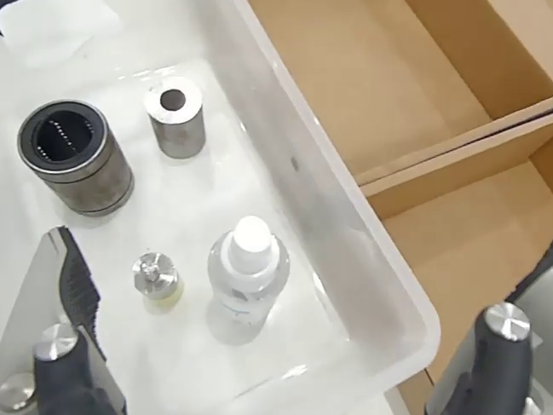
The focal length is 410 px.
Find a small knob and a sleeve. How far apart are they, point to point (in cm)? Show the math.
Small knob: pixel (156, 277), depth ≈ 23.2 cm
Sleeve: pixel (175, 121), depth ≈ 26.7 cm
Gap in the image plane ≈ 9.5 cm
Depth gap = 26.7 − 23.2 = 3.5 cm
Distance = √(gap in the image plane² + depth gap²) = √(9.5² + 3.5²) = 10.1 cm
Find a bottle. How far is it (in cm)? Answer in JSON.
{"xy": [246, 279], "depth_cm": 17.4}
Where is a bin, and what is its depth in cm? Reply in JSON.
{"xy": [296, 144], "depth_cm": 24.9}
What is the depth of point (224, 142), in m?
0.322
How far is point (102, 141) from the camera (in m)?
0.232
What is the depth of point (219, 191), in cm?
30.6
